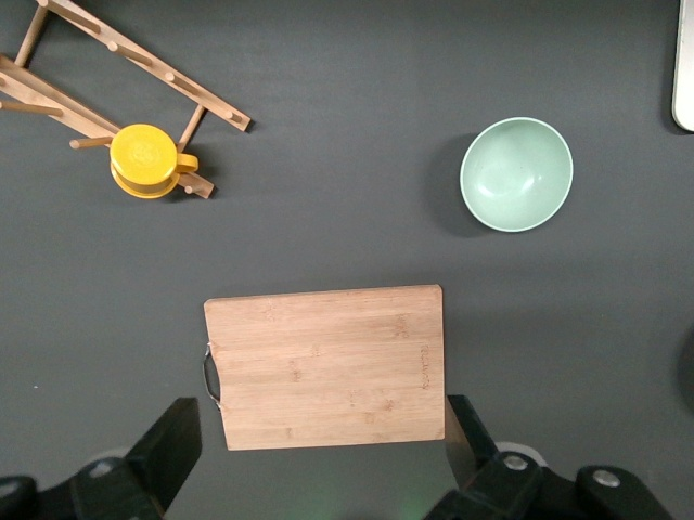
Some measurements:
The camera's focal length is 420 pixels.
After spinning the image a half circle, would the bowl near <516, 170> lie left or right of centre? -> left
Was the camera aimed too far right to have the bowl near <516, 170> centred? -> no
Which side edge of the image, right or left, would the yellow cup reach if pushed sideways along the longest route out? -> right
Pushing it toward the image centre, which direction does the yellow cup go: left or right? -> right
